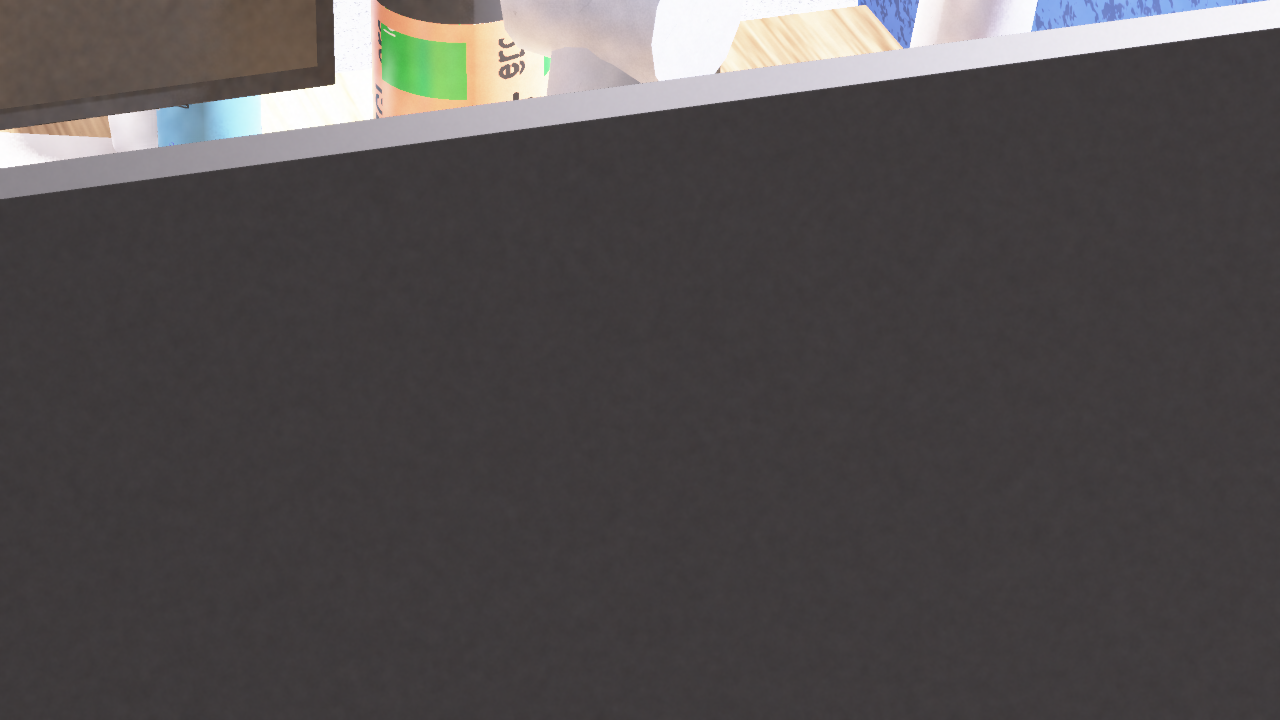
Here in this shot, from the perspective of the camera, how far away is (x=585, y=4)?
5.560 feet

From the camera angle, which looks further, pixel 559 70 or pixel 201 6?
pixel 201 6

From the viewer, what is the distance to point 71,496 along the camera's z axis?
1375 millimetres

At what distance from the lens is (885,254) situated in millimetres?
1427

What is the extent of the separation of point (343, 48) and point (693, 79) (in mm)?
2965

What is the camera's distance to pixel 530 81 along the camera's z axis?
2121 millimetres

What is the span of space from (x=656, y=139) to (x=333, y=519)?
161mm

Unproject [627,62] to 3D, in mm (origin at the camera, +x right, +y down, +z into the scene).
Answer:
(-5, -115, 1696)

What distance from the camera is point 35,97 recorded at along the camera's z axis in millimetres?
2099

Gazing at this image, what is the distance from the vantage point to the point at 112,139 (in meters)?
2.308

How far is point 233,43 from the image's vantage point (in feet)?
6.955

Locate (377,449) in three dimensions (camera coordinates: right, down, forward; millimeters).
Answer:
(-84, 29, 1402)

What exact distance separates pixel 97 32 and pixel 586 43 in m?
0.458

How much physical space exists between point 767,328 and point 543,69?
72.0 cm

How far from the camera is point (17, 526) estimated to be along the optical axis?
54.09 inches

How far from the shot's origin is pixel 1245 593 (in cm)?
154.4

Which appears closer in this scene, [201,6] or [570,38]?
[570,38]

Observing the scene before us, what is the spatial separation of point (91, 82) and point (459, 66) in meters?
0.177

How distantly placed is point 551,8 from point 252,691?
1.236 feet

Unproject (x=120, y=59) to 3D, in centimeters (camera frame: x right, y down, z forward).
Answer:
(-24.9, -14.4, 210.4)

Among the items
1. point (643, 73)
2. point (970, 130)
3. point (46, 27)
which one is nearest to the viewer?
point (970, 130)

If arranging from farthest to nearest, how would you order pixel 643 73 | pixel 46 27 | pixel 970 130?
pixel 46 27
pixel 643 73
pixel 970 130

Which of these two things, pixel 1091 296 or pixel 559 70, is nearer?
pixel 1091 296
